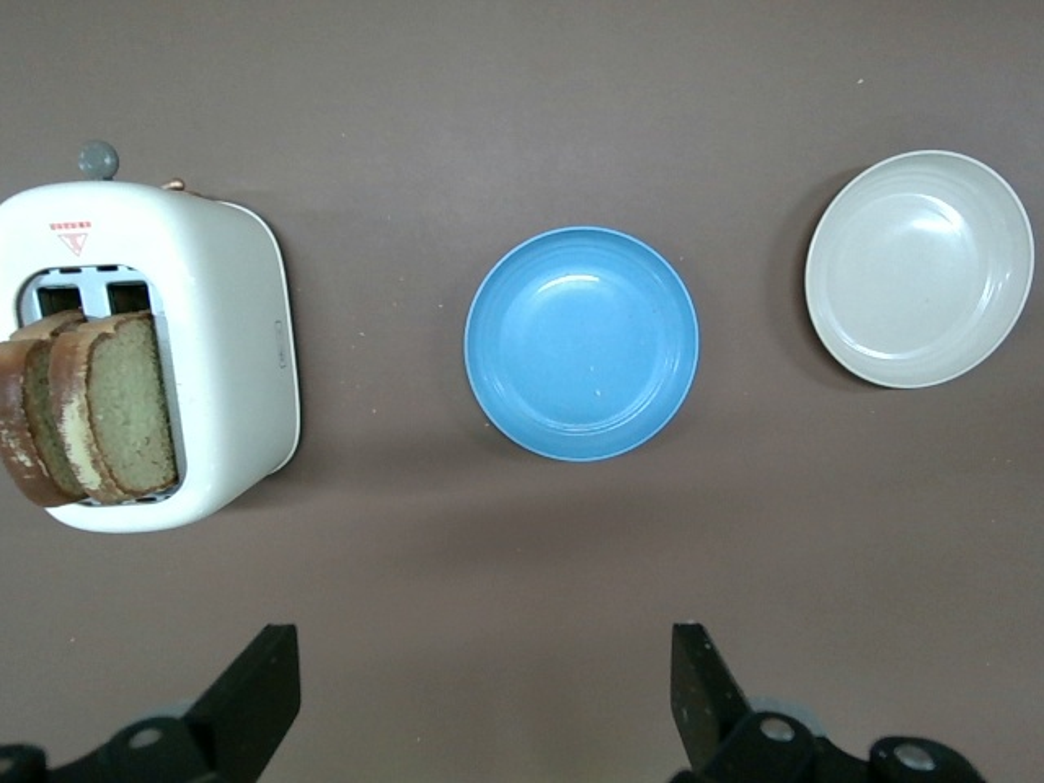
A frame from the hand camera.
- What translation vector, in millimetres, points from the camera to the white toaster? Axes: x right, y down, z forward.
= -253, -90, 377
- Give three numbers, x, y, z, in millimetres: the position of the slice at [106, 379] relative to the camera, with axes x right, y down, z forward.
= -235, -11, 350
